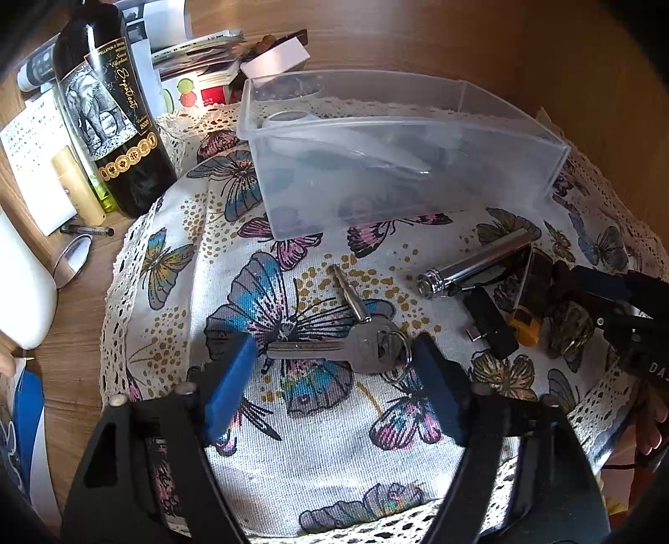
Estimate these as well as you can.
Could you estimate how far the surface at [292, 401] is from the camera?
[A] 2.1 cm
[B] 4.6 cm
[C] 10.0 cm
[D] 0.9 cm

C

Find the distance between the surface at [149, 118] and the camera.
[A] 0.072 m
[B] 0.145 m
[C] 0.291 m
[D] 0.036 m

B

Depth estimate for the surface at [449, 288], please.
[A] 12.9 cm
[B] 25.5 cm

A

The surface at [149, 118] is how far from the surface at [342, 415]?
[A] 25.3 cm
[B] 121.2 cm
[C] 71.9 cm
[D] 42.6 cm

A

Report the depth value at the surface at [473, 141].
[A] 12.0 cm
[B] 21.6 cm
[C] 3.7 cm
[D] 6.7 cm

A

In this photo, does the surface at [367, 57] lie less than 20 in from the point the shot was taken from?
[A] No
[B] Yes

B

